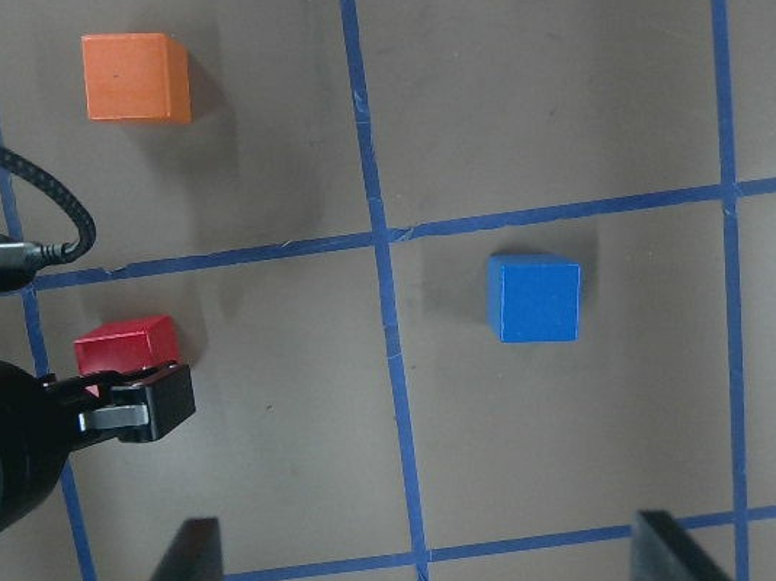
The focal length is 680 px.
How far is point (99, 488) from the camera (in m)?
0.489
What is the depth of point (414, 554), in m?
0.498
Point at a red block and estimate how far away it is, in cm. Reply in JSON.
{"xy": [144, 343], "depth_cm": 42.1}
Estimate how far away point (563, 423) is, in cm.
48.2
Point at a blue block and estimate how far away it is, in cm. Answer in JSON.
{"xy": [532, 286], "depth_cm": 41.6}
